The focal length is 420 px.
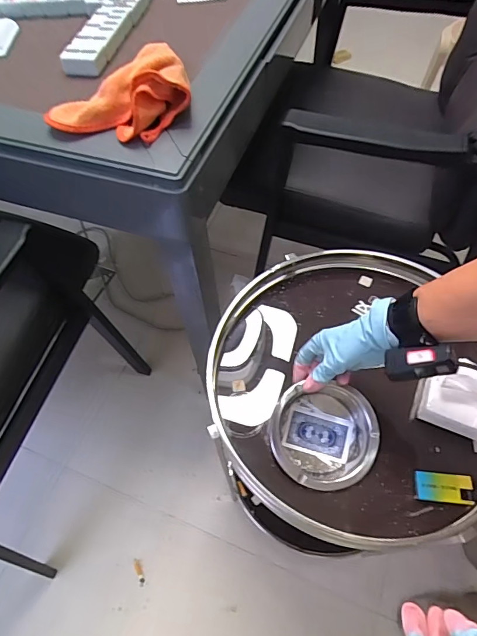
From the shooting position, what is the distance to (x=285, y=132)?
2.322ft

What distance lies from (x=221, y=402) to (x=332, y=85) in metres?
1.535

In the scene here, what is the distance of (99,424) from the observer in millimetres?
1143

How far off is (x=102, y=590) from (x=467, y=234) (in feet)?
3.565

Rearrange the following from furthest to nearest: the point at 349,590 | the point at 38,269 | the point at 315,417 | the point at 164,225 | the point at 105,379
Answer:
the point at 105,379, the point at 349,590, the point at 38,269, the point at 315,417, the point at 164,225

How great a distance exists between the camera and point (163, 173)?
0.494m

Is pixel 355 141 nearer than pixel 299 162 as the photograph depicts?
Yes

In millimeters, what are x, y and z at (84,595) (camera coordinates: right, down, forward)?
(-337, 607, 914)

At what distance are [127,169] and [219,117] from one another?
0.460ft

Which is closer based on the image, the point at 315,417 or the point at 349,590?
the point at 315,417

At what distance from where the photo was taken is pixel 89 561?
94.7 centimetres

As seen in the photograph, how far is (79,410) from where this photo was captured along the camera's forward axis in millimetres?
1148

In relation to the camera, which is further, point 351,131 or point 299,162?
point 299,162

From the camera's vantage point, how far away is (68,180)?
544 millimetres

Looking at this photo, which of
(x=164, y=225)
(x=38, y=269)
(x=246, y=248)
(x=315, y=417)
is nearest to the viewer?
(x=164, y=225)

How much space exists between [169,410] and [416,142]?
2.846 ft

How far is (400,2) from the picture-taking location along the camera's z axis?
91.8 cm

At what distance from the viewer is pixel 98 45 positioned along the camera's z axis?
625mm

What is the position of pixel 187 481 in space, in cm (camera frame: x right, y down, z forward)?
(-12.7, 41.1, 104.9)

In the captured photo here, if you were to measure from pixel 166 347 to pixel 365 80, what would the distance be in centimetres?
89.0

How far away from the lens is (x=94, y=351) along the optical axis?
48.16 inches

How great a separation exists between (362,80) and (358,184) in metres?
0.449

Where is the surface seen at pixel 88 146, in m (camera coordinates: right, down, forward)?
(-0.186, -0.213, 0.517)
